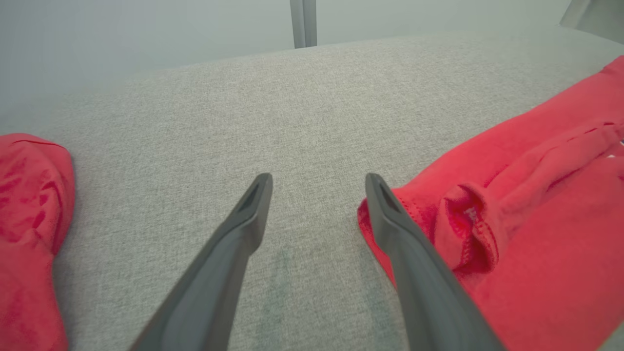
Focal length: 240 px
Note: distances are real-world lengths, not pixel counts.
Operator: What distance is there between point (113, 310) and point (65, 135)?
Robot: approx. 20.6cm
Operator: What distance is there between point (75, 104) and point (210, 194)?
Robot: approx. 25.9cm
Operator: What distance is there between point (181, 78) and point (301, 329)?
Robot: approx. 31.5cm
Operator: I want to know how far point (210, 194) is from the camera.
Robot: approx. 16.6cm
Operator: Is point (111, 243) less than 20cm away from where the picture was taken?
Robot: yes
